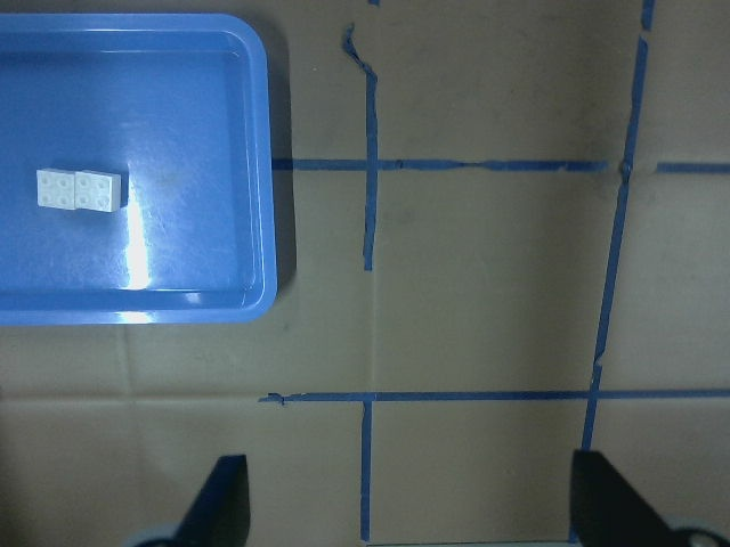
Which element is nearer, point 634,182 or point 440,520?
point 634,182

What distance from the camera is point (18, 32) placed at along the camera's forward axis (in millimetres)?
420

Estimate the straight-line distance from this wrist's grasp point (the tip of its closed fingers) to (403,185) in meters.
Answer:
0.359

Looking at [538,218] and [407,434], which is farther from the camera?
[407,434]

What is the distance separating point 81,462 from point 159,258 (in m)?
0.250

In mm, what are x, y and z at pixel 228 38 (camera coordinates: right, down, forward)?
(-113, -191, 430)

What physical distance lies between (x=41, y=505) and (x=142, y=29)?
510 millimetres

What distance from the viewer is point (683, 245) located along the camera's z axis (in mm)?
514

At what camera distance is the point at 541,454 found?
22.68 inches

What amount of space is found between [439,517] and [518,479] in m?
0.098

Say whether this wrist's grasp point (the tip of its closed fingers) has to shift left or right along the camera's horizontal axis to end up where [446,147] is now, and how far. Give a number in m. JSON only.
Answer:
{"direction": "right", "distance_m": 0.060}

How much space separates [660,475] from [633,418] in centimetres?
8.4

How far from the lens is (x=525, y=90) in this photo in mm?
470

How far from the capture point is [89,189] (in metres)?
0.466

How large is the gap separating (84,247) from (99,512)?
302mm

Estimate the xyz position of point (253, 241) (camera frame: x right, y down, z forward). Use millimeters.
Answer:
(-107, -31, 499)

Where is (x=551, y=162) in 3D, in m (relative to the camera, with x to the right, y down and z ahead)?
(0.169, -0.103, 0.488)

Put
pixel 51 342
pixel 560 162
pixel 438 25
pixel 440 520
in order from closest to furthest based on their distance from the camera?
1. pixel 438 25
2. pixel 560 162
3. pixel 51 342
4. pixel 440 520

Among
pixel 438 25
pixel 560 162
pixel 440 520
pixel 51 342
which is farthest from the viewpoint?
pixel 440 520

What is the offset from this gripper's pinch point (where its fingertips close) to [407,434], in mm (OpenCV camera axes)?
(31, 114, 405)

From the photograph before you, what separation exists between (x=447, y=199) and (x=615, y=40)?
0.198 m

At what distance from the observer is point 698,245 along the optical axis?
0.514 m

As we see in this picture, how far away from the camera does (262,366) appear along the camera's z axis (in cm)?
53.9

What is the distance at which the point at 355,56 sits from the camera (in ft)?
1.501

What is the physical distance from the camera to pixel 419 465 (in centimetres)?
57.6

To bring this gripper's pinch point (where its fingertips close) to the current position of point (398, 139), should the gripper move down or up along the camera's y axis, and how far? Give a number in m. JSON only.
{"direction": "up", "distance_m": 0.179}

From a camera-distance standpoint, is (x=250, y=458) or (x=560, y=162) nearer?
(x=560, y=162)
